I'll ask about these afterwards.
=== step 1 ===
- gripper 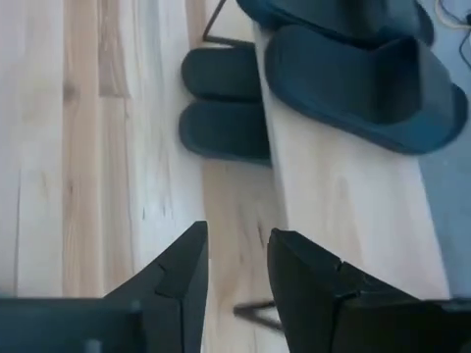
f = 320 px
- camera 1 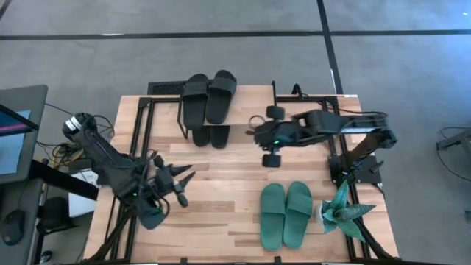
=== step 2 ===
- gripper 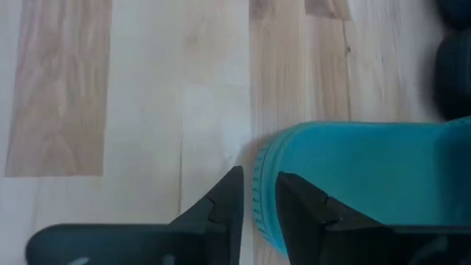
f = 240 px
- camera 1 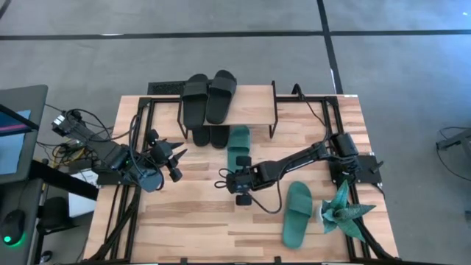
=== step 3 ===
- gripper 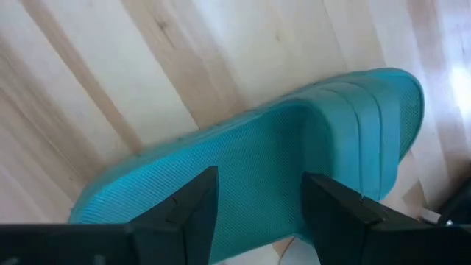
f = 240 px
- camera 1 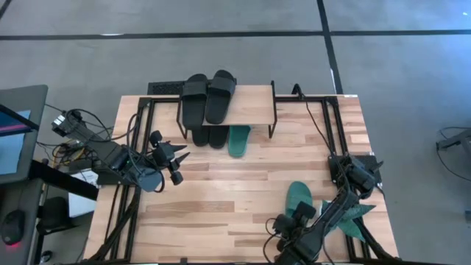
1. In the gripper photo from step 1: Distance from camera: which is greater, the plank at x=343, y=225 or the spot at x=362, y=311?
the plank at x=343, y=225
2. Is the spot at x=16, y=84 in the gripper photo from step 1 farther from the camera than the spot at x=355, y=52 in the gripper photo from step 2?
yep
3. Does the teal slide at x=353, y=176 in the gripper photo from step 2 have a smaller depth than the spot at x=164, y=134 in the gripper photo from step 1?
yep
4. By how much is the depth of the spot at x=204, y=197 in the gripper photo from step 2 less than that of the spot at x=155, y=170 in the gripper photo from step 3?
0.057 metres
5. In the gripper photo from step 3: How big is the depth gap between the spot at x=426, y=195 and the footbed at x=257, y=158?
0.125 metres
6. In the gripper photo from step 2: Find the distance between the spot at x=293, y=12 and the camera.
0.175 metres
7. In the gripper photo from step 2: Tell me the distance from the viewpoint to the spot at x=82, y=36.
0.140 metres
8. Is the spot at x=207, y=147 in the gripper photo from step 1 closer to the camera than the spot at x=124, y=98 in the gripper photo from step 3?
nope
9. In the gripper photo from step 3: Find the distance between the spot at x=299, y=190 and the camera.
0.155 metres
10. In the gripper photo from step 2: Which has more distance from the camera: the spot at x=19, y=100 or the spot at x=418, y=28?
the spot at x=418, y=28
